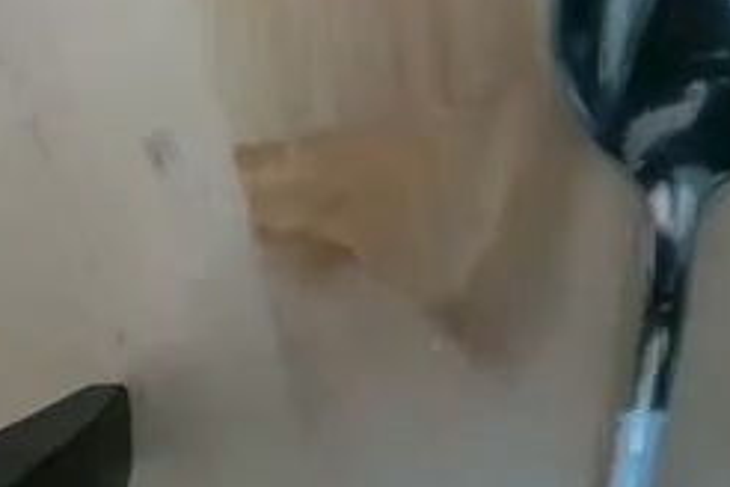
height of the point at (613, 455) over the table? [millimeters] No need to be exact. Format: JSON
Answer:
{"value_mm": 0}
